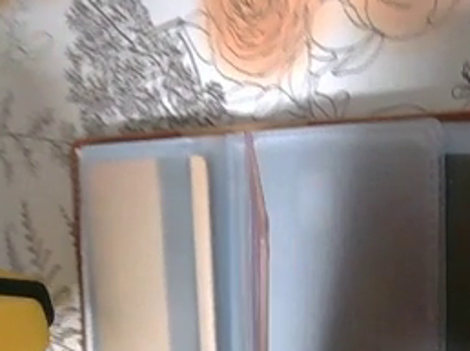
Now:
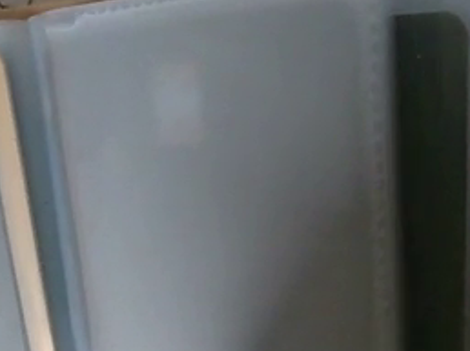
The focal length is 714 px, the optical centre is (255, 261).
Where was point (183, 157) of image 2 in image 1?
[307, 233]
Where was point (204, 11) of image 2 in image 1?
[325, 140]
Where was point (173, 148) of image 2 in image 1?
[302, 227]
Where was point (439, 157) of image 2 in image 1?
[466, 243]
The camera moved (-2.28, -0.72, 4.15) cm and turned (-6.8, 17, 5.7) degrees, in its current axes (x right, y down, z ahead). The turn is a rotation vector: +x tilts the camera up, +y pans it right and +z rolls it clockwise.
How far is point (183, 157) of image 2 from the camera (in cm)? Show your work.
In image 1: (307, 233)
Lens distortion: small
With the camera's turn undone = (307, 233) rotated by (6.8, -17, -5.7) degrees = (84, 151)
Shift in x = 84 - 183 = -99 px
Pixels from centre = 84 - 255 = -171 px
Depth = (focal length · move right - pixels from centre · move ahead) / shift = (714 · (-2.28) - (-171) · 4.15) / (-99) = (-1627.92 - (-709.65)) / (-99) = -918.27 / (-99) = 9.3 cm
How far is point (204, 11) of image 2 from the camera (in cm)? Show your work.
In image 1: (325, 140)
Lens distortion: small
With the camera's turn undone = (325, 140) rotated by (6.8, -17, -5.7) degrees = (93, 51)
Shift in x = 93 - 204 = -111 px
Pixels from centre = 93 - 255 = -162 px
Depth = (focal length · move right - pixels from centre · move ahead) / shift = (714 · (-2.28) - (-162) · 4.15) / (-111) = (-1627.92 - (-672.3)) / (-111) = -955.62 / (-111) = 8.6 cm
